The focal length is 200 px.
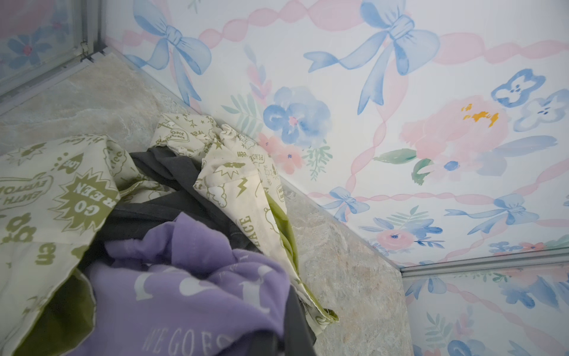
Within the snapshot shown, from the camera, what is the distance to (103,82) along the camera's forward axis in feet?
1.152

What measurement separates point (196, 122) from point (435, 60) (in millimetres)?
446

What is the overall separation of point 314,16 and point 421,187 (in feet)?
1.514

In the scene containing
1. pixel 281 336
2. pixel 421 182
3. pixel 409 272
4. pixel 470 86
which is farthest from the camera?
pixel 409 272

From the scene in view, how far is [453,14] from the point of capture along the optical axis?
0.284 m

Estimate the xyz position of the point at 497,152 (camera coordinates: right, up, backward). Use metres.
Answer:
(0.456, 0.060, -0.417)

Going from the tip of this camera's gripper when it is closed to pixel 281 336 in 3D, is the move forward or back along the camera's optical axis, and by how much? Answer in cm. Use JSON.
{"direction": "back", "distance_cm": 2.8}

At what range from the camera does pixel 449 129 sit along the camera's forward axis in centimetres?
40.2

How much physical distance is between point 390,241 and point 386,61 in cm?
61.0

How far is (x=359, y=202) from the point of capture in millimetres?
615

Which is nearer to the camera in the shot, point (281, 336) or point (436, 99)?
point (281, 336)

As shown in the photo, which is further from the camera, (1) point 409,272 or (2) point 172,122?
(1) point 409,272

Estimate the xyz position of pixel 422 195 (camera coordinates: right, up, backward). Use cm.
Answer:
(39.0, -3.3, -54.5)

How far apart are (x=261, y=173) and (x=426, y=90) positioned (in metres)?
0.345

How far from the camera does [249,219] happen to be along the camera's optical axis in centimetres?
24.0

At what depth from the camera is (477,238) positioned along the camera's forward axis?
24.81 inches

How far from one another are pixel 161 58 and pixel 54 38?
0.160 metres

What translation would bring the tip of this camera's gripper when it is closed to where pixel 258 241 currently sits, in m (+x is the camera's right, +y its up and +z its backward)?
(-0.025, -0.014, -0.141)

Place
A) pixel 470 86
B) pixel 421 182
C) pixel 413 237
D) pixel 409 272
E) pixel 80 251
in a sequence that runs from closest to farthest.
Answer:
pixel 80 251 → pixel 470 86 → pixel 421 182 → pixel 413 237 → pixel 409 272

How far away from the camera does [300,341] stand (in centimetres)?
6.2

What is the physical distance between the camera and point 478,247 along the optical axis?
659 millimetres

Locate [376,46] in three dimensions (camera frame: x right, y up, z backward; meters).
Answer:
(0.158, 0.208, -0.325)

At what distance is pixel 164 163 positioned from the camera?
295 millimetres

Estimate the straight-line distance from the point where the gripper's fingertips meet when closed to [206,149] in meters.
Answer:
0.328

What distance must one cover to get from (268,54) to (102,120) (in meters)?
0.301

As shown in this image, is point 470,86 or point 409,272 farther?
point 409,272

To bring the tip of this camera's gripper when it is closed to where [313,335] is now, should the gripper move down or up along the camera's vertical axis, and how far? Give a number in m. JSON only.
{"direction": "down", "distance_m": 0.190}
